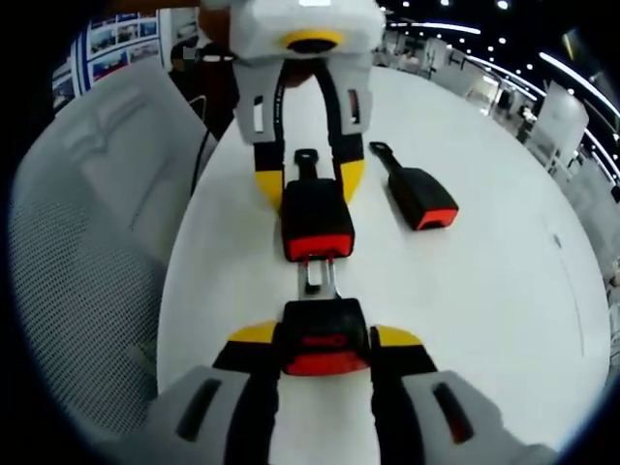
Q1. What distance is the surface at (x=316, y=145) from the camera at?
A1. 0.254 m

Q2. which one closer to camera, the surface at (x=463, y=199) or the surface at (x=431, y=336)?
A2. The surface at (x=431, y=336)

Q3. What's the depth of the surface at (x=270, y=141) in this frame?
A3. 0.129 m

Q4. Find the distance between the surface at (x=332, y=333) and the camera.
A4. 0.100 m

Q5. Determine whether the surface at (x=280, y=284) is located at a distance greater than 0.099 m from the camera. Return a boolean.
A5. True

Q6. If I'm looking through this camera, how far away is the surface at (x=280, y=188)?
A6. 0.153 m

